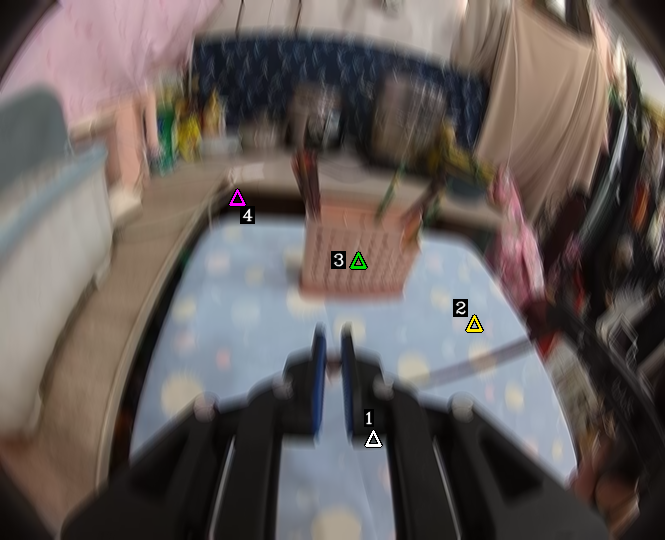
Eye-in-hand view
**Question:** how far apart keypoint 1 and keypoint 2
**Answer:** 0.438 meters

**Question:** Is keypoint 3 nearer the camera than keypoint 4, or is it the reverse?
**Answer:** keypoint 3

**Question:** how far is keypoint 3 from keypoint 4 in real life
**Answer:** 0.533 meters

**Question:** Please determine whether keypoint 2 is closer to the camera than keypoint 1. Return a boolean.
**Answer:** false

